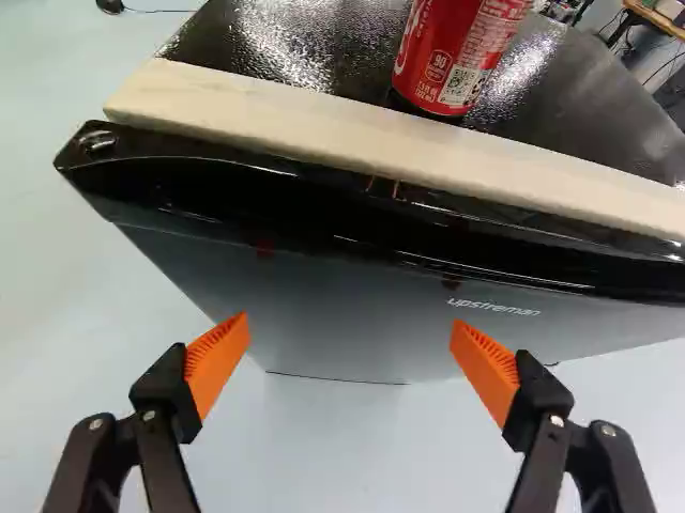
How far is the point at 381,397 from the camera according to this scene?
84.9 cm

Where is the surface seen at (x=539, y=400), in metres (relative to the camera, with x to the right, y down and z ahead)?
(0.081, 0.057, 0.110)

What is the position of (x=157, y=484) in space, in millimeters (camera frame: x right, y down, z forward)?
(-62, 69, 79)

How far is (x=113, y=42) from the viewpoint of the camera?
1.382 m

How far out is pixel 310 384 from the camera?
2.615 ft

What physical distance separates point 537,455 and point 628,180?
20.4 centimetres

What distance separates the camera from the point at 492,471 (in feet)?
2.670

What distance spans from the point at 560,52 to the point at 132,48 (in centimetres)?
209.4

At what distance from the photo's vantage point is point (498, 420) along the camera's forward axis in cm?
12.7

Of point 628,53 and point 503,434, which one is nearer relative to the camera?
point 503,434

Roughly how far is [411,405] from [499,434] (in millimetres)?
321

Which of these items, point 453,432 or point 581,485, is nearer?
point 581,485

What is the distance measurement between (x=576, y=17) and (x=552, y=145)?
10.873ft

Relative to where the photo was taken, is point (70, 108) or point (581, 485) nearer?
point (581, 485)

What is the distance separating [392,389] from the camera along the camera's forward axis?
2.837 feet

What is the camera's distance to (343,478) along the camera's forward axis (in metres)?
0.736

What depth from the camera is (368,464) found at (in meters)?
0.765
